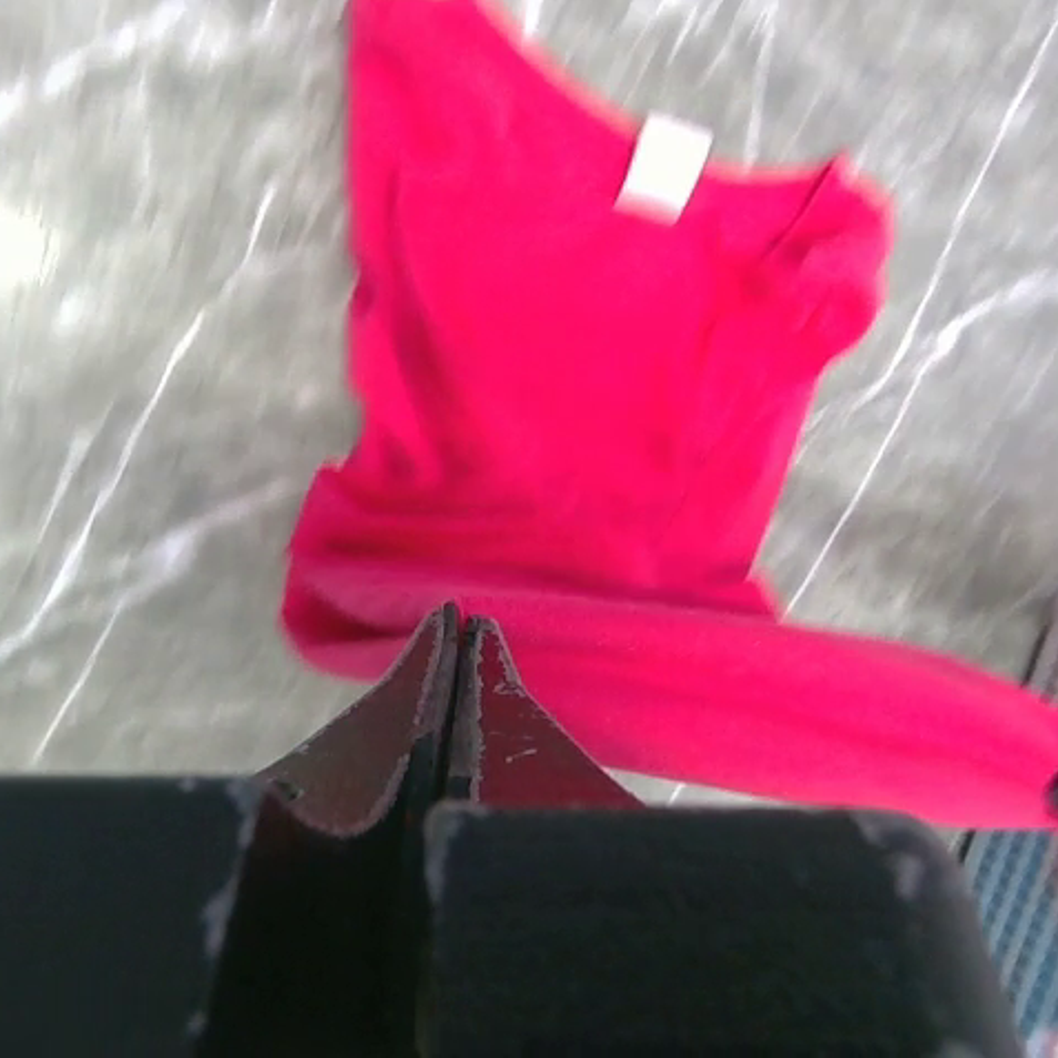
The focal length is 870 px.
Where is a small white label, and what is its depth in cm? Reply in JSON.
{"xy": [673, 147], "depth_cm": 31.8}
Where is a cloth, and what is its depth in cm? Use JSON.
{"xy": [584, 375], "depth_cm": 32.6}
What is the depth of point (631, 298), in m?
0.331
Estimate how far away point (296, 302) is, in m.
0.286
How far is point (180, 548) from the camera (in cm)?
28.4
